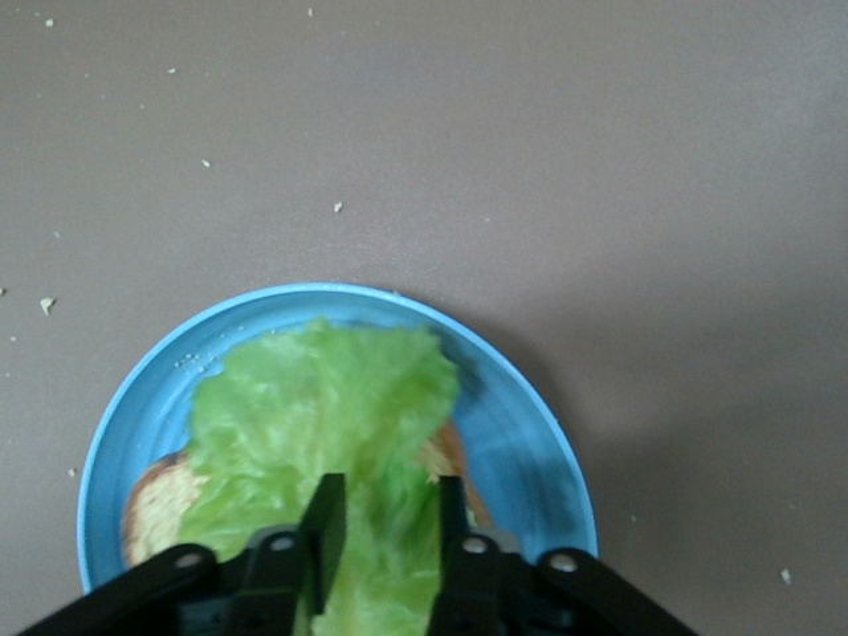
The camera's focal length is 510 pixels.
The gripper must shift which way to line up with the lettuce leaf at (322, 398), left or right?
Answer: Left
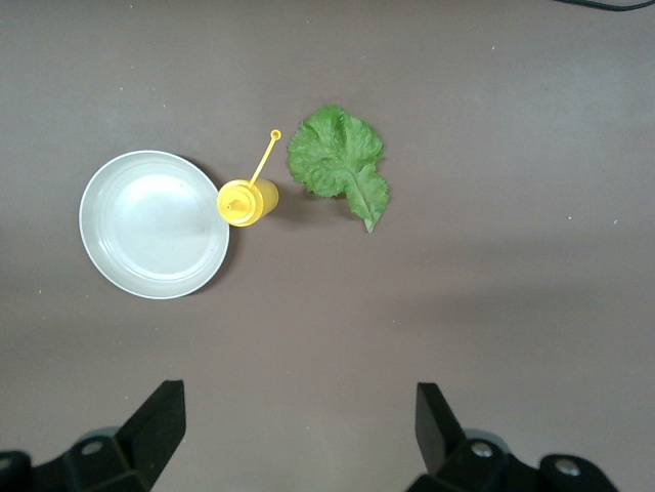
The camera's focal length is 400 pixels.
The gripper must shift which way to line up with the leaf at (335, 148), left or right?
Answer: Right
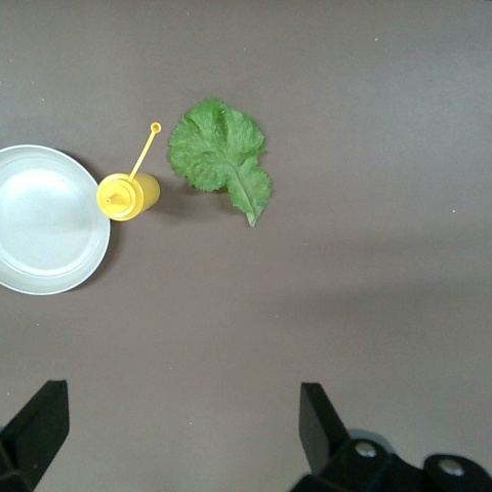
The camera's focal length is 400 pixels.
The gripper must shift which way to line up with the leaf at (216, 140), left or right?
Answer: Right
